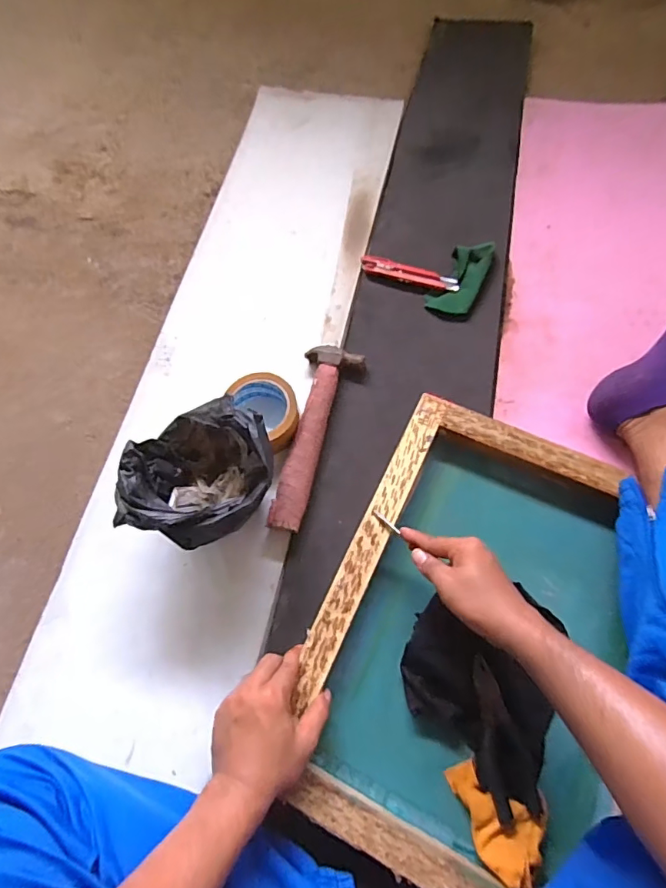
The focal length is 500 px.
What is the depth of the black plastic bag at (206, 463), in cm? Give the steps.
Opposite edges: (117, 473), (273, 473)
Physical size: about 17.7 cm
Size in pixels = 273 - 117 = 156 px
Distance from the camera = focal length * physical size / size in pixels = 500 * 17.7 / 156 = 56.7 cm
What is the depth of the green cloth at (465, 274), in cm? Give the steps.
Opposite edges: (482, 243), (443, 316)
Physical size: about 12.4 cm
Size in pixels = sqrt((482 - 443)^2 + (316 - 243)^2) = 83 px
Distance from the camera = focal length * physical size / size in pixels = 500 * 12.4 / 83 = 74.7 cm
